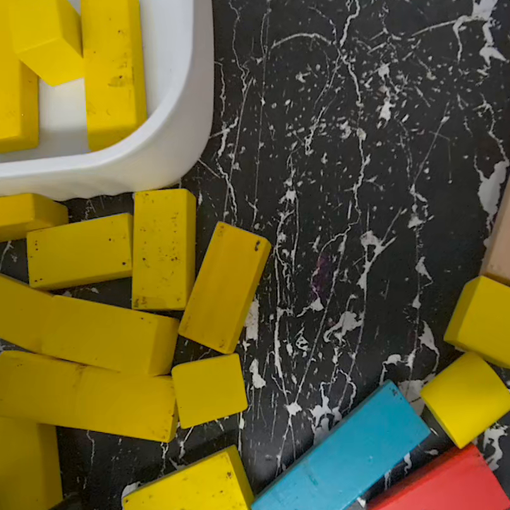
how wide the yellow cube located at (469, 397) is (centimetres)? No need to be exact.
3 centimetres
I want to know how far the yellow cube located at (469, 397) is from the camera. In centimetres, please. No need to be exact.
19 centimetres
